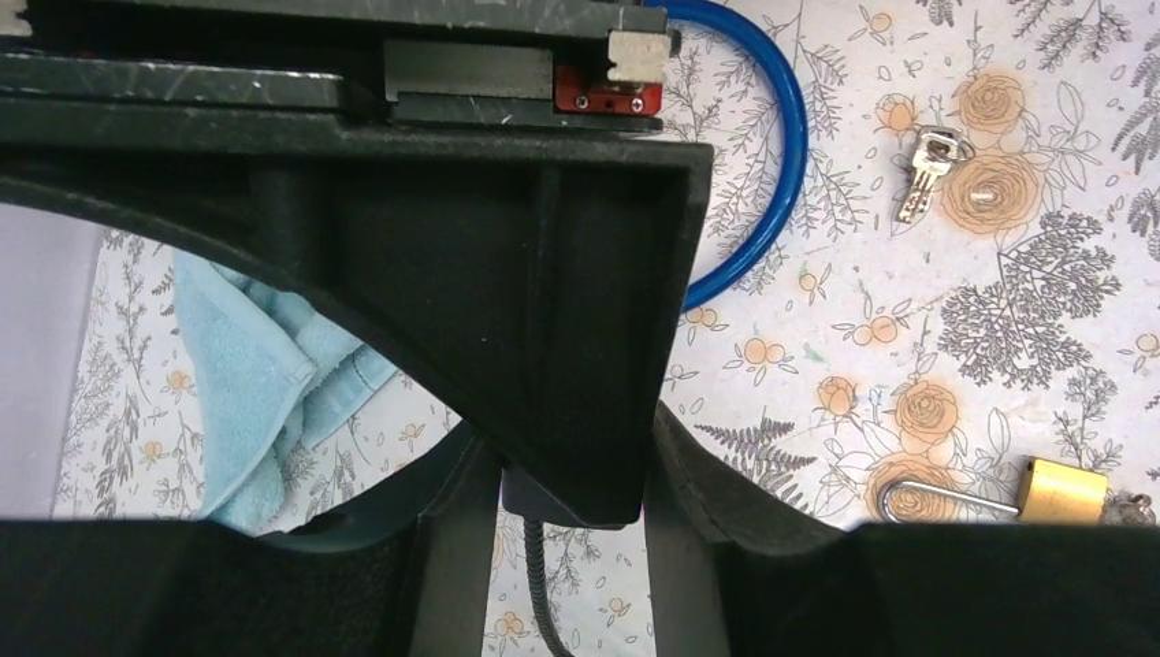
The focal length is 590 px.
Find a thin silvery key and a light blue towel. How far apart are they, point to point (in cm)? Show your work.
Thin silvery key: pixel (944, 149), depth ≈ 27.2 cm
Light blue towel: pixel (287, 372), depth ≈ 33.7 cm
Offset in the image plane ≈ 35.5 cm
Depth offset = 33.7 - 27.2 = 6.5 cm
Total distance = sqrt(offset in the image plane^2 + depth offset^2) = sqrt(35.5^2 + 6.5^2) = 36.1 cm
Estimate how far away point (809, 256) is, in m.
0.295
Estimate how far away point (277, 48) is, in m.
0.080
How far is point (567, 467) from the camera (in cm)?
11.3
